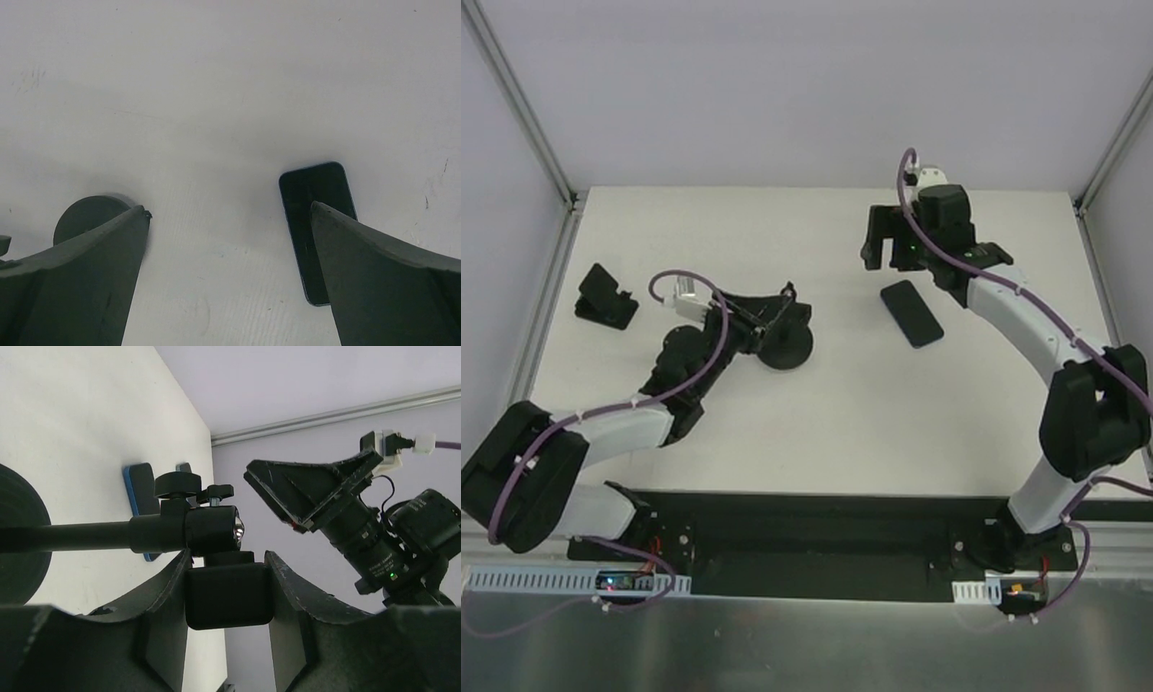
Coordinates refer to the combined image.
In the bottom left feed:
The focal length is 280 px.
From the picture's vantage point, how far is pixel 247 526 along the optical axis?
84.5 centimetres

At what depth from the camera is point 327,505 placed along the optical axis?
0.290m

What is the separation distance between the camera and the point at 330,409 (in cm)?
81.2

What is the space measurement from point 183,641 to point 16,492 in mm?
174

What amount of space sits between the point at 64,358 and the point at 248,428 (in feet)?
2.022

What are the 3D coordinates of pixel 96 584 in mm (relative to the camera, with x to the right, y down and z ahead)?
(-152, 68, 315)

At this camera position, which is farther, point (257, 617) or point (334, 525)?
point (334, 525)

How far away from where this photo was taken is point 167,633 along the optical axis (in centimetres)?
8.1

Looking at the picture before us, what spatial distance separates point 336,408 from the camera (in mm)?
810

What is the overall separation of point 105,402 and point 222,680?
65.7 cm

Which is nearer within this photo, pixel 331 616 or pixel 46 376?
pixel 331 616

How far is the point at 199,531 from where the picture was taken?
140mm

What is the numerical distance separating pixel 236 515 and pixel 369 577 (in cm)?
25.2

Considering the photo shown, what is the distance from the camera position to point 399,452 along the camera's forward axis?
0.316 m

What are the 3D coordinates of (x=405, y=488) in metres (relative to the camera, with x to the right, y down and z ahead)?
(0.475, -0.096, 0.765)

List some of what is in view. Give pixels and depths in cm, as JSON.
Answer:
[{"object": "stem", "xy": [86, 537], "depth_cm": 15.9}]

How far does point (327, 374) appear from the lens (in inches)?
26.26

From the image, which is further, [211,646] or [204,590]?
[211,646]
